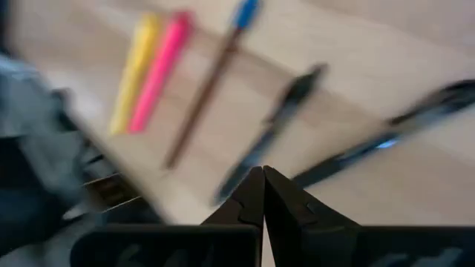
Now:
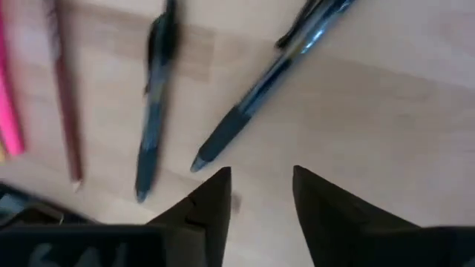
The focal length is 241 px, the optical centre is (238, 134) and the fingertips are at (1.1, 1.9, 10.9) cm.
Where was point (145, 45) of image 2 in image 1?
[280, 90]
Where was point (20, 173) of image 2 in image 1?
[124, 147]
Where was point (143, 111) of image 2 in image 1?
[255, 134]
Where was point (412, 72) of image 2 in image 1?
out of view
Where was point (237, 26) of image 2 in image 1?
[360, 99]
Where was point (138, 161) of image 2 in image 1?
[231, 171]
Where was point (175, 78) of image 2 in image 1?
[292, 118]
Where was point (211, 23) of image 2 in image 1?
[340, 91]
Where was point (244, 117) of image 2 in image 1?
[336, 167]
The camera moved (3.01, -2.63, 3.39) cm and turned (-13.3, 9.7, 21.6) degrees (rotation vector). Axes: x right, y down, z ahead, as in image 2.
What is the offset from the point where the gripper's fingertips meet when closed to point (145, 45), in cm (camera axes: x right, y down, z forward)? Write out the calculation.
In image 1: (280, 90)
Lens distortion: small
Without the rotation = (280, 90) rotated by (13.3, -9.7, -21.6) degrees = (210, 25)
Disparity in x = 210 - 145 = 65 px
Pixels from centre = 210 - 238 = -28 px
Depth = (focal length * move right - pixels from centre * move ahead) / disparity = (241 * 3.01 - (-28) * 3.39) / 65 = (725.41 - (-94.92)) / 65 = 820.33 / 65 = 12.6 cm
Right of the camera = (x - centre x) * depth / focal length = (145 - 238) * 12.6 / 241 = -4.9 cm
Down from the camera = (y - centre y) * depth / focal length = (45 - 134) * 12.6 / 241 = -4.7 cm
Offset = (right, down, depth) - fingertips = (-4.9, -4.7, 12.6) - (1.1, 1.9, 10.9) = (-6.0, -6.6, 1.7) cm
Between the fingers? no
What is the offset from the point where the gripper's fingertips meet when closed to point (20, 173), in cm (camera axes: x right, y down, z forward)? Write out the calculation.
In image 1: (124, 147)
Lens distortion: small
Without the rotation = (124, 147) rotated by (13.3, -9.7, -21.6) degrees = (75, 144)
Disparity in x = 75 - 20 = 55 px
Pixels from centre = 75 - 238 = -163 px
Depth = (focal length * move right - pixels from centre * move ahead) / disparity = (241 * 3.01 - (-163) * 3.39) / 55 = (725.41 - (-552.57)) / 55 = 1277.98 / 55 = 23.2 cm
Right of the camera: about -21.2 cm
Down from the camera: about 3.8 cm
Offset = (right, down, depth) - fingertips = (-21.2, 3.8, 23.2) - (1.1, 1.9, 10.9) = (-22.3, 1.9, 12.3) cm
Between the fingers? no
